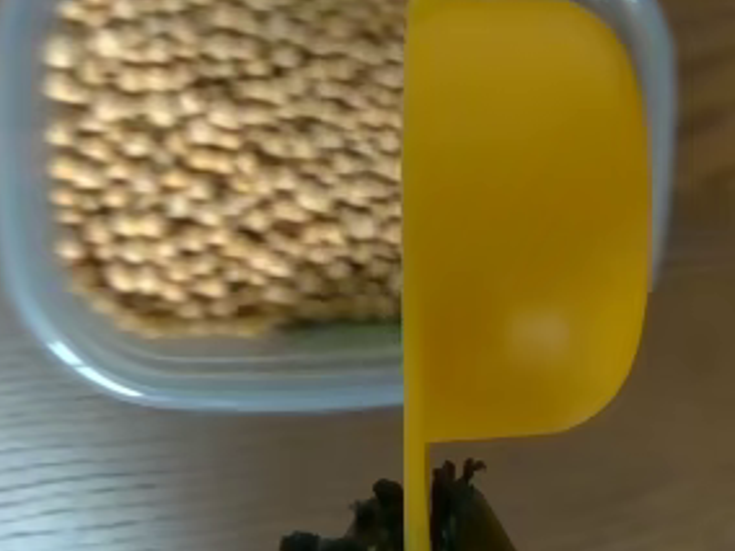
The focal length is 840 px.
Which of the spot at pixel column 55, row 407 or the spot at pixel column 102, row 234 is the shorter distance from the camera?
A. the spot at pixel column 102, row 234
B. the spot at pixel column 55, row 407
A

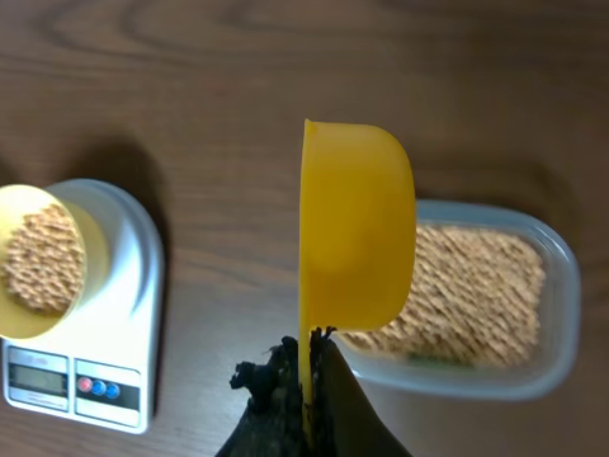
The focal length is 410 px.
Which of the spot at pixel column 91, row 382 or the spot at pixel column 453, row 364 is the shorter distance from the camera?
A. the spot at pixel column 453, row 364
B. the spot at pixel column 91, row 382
A

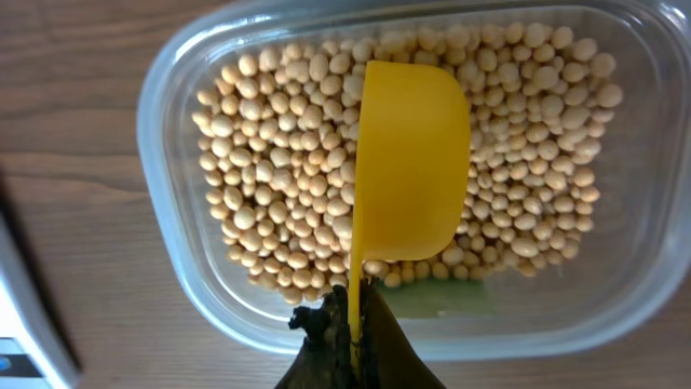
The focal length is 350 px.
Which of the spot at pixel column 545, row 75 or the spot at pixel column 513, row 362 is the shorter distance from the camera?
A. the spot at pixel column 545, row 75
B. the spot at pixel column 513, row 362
A

